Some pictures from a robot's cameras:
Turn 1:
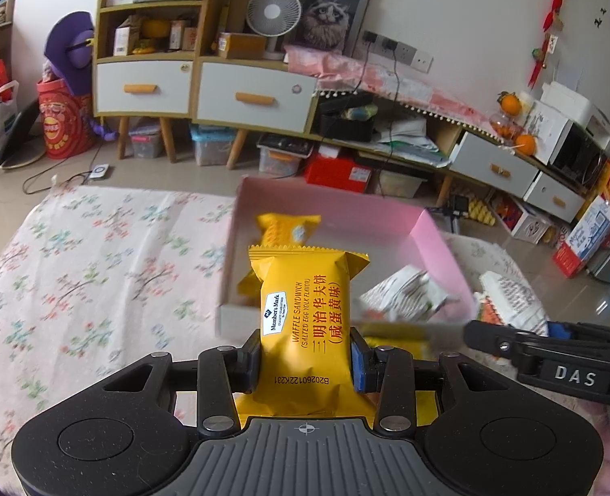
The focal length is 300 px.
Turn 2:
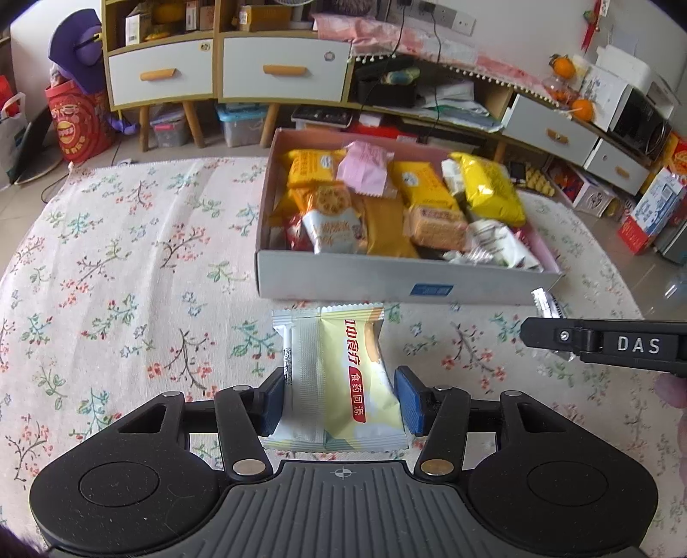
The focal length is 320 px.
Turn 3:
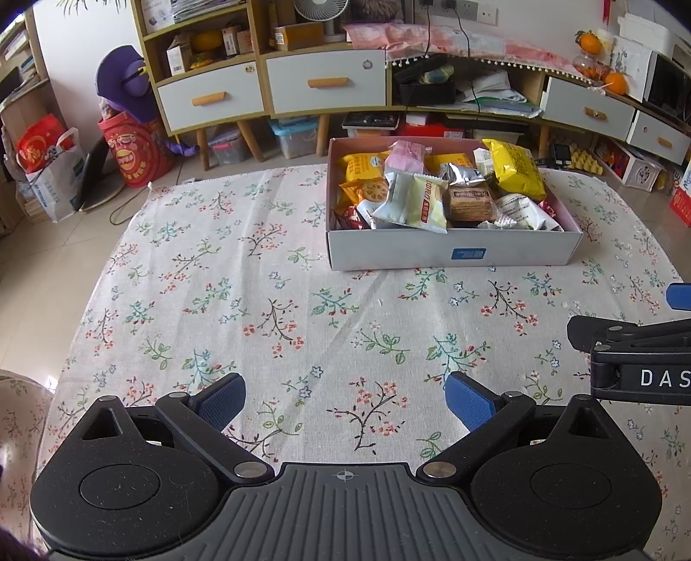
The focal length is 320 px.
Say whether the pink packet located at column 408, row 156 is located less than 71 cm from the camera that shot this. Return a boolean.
true
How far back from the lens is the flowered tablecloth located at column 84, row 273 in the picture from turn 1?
Looks like 24.7 cm.
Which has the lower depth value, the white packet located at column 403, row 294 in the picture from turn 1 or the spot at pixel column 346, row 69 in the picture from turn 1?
The white packet located at column 403, row 294 in the picture from turn 1, by the look of it.
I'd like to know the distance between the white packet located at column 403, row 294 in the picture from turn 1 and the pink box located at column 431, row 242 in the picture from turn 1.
I'd say 14.0 cm.
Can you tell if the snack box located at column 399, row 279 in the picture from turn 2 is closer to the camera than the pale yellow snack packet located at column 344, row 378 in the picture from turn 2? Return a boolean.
false
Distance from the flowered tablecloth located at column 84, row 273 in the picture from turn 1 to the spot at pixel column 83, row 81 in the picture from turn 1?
Looks like 98.8 cm.
